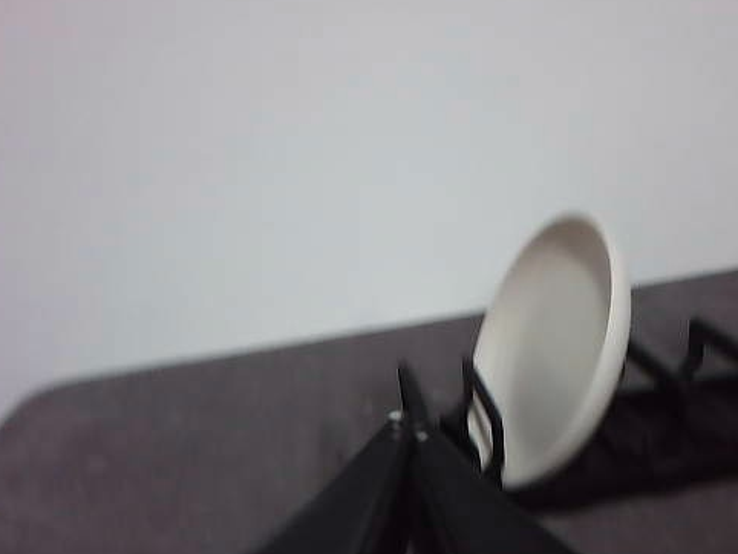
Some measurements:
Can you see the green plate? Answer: no
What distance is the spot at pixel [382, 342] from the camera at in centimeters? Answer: 78.1cm
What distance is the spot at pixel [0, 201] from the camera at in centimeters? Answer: 75.8cm
